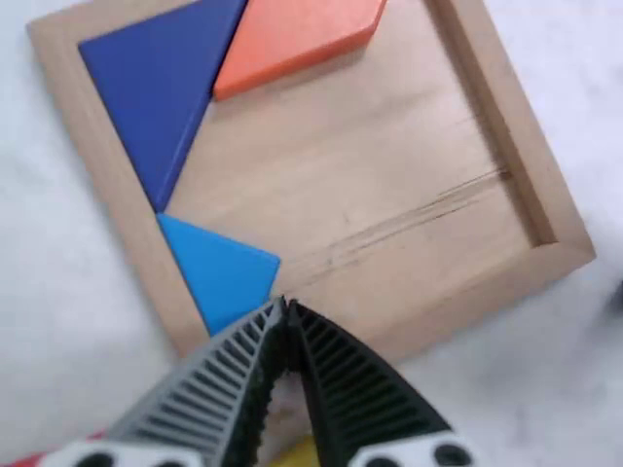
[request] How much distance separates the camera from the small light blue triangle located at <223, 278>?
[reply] 11.8 centimetres from the camera.
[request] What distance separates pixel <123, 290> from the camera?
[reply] About 12.1 centimetres from the camera.
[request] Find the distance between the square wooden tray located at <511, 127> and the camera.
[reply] About 13.1 centimetres.
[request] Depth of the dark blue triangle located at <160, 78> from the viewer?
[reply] Depth: 11.6 centimetres.
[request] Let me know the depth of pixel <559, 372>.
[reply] Depth: 14.0 centimetres.
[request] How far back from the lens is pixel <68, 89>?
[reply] I'd estimate 11.4 centimetres.
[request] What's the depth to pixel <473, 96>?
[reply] The depth is 13.6 centimetres.
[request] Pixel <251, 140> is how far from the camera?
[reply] 12.5 centimetres.
